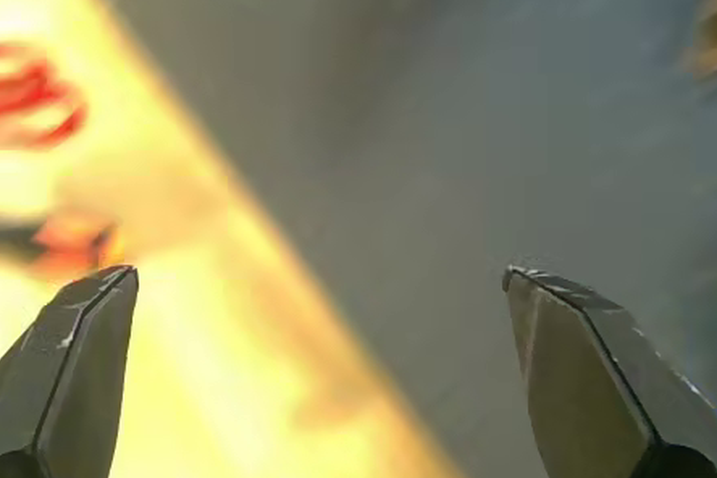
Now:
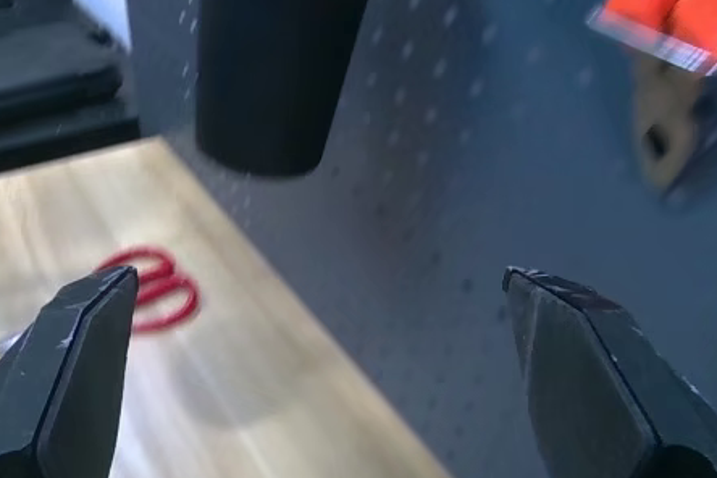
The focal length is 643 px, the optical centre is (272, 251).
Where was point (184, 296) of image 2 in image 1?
[64, 109]
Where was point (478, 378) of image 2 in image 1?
[405, 241]
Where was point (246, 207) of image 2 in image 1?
[145, 16]
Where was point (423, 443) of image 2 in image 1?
[320, 297]
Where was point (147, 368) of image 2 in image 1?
[23, 187]
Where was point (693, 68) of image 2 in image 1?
out of view
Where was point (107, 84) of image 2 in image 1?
out of view
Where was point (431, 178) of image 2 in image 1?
[412, 20]
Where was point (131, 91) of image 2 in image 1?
out of view
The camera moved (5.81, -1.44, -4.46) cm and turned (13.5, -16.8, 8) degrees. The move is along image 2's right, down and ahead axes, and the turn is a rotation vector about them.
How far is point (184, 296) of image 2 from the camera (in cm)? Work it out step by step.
Same point in image 1: (64, 109)
Lens distortion: small
Corrected for the turn = (64, 109) rotated by (-13.5, 16.8, -8) degrees = (256, 282)
Parallax in x = 256 − 184 = 72 px
Pixels from centre = 256 − 272 = -16 px
Depth = (focal length × move right − pixels from centre × move ahead) ÷ parallax = (643 × 5.81 − (-16) × (-4.46)) ÷ 72 = (3735.83 − 71.36) ÷ 72 = 3664.47 ÷ 72 = 50.9 cm
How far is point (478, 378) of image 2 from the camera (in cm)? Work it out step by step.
Same point in image 1: (405, 241)
Lens distortion: small
Corrected for the turn = (405, 241) rotated by (-13.5, 16.8, -8) degrees = (635, 367)
Parallax in x = 635 − 478 = 157 px
Pixels from centre = 635 − 272 = 363 px
Depth = (focal length × move right − pixels from centre × move ahead) ÷ parallax = (643 × 5.81 − 363 × (-4.46)) ÷ 157 = (3735.83 − (-1618.98)) ÷ 157 = 5354.81 ÷ 157 = 34.1 cm
